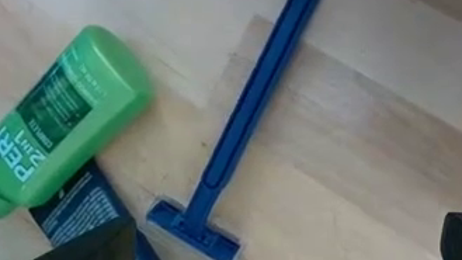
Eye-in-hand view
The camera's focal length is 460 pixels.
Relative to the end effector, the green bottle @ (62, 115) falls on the left.
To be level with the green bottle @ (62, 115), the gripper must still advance 75 mm.
